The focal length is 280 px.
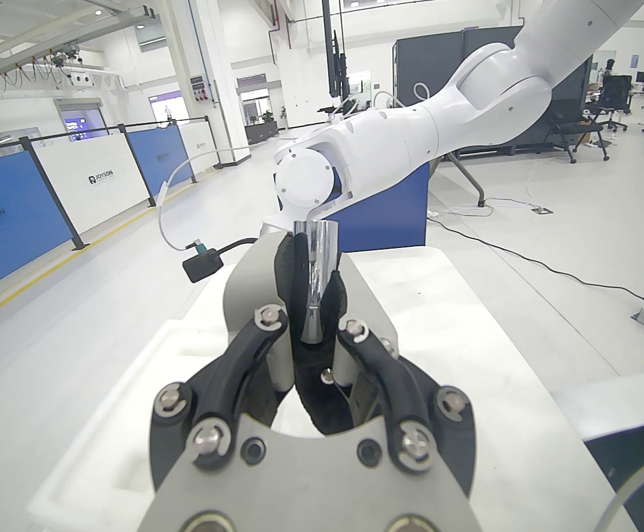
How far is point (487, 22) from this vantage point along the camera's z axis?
564.8 cm

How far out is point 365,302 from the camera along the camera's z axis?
0.101 metres

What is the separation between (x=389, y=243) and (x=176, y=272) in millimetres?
1835

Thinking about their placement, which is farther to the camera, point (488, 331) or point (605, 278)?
point (605, 278)

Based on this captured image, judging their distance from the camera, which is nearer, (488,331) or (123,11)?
(488,331)

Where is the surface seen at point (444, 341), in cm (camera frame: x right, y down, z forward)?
(19.5, 11.9, 44.0)

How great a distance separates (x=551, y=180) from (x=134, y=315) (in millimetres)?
3942

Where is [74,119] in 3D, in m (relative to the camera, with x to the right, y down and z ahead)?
(-4.791, -2.835, 4.780)

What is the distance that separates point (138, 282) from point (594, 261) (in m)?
3.020

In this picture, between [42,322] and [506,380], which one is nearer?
[506,380]

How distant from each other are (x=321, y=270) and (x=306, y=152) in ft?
0.892

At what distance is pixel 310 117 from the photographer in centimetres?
736.1

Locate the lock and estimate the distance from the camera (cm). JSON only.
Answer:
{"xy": [318, 255], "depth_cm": 11.0}

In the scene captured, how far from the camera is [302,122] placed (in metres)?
7.433

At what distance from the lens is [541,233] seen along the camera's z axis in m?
1.913

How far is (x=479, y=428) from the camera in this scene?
0.317m

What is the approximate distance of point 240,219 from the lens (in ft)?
9.674

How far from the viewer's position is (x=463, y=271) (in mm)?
1655
